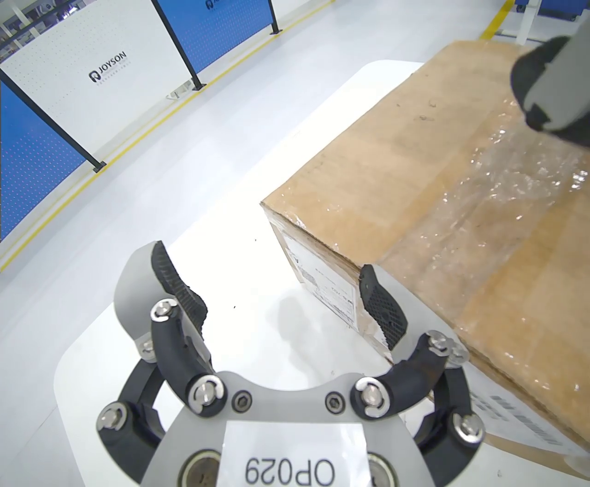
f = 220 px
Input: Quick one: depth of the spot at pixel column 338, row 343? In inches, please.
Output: Approx. 9.9 in
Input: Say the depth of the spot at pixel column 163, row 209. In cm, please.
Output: Approx. 151.0 cm
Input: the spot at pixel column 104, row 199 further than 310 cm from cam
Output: No
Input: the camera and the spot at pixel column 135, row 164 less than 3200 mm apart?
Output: Yes
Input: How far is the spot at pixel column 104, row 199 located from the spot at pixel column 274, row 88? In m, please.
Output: Approx. 1.805 m
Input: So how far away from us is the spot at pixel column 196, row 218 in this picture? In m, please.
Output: Approx. 1.385 m
